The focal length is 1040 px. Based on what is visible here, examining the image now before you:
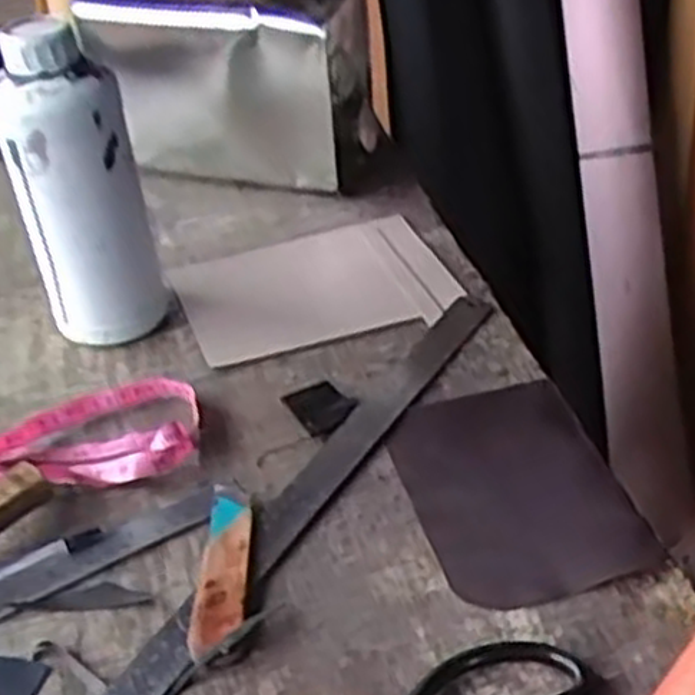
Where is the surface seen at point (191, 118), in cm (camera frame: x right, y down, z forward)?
(-16.0, -23.2, 112.9)

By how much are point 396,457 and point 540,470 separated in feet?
0.299

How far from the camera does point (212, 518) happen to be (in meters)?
0.629

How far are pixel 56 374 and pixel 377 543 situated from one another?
31.0cm

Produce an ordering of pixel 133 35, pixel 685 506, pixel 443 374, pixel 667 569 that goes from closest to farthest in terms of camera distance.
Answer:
pixel 667 569 < pixel 443 374 < pixel 133 35 < pixel 685 506

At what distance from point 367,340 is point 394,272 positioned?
88mm

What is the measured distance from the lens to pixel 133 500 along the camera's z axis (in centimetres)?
66.2

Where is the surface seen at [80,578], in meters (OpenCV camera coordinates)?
(-0.156, 0.135, 0.601)

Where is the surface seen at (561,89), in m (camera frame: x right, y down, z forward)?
(0.415, -0.491, 2.095)

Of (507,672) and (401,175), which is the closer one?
(507,672)

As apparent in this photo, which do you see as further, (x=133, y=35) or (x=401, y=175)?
(x=401, y=175)

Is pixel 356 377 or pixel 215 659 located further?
pixel 356 377

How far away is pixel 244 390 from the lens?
752 millimetres

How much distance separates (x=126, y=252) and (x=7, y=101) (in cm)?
12.7

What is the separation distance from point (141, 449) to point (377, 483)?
0.159 metres

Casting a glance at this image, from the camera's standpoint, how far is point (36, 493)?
0.632 metres

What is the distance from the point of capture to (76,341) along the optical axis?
2.663 ft

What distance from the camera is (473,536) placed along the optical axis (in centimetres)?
59.7

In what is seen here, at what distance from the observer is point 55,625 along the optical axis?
57.8 cm

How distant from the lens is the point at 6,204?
40.49 inches

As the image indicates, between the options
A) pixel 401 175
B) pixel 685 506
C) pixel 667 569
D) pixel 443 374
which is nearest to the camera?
pixel 667 569

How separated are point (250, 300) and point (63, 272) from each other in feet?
0.477

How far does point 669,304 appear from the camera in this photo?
6.119ft
